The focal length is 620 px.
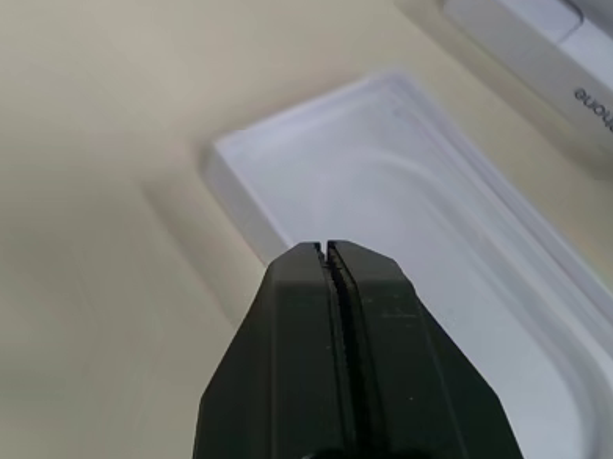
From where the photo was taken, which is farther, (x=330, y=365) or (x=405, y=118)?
(x=405, y=118)

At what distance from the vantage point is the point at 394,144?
24.4cm

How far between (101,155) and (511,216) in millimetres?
157

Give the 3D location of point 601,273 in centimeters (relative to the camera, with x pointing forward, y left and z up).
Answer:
(25.0, -11.5, -1.7)

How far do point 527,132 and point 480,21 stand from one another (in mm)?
62

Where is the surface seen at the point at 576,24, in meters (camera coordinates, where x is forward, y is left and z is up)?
(0.331, -0.141, 0.108)

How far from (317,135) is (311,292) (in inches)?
6.31

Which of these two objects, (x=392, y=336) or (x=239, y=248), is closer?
(x=392, y=336)

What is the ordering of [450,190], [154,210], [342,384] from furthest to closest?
[450,190] > [154,210] > [342,384]

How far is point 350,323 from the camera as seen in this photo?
7.4 cm

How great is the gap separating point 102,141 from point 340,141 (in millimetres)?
86

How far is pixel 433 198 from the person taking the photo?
237 mm

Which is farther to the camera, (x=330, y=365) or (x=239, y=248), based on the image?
(x=239, y=248)

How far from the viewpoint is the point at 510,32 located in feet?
0.973

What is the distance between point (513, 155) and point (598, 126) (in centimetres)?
5.2

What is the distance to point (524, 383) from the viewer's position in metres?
0.211

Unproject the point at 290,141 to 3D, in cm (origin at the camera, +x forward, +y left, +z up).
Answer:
(22.6, 0.6, 3.2)

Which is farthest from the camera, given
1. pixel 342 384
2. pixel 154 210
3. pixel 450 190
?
pixel 450 190

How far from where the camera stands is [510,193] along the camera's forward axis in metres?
0.253

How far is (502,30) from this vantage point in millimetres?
297

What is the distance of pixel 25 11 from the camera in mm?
218

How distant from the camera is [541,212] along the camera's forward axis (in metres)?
0.255
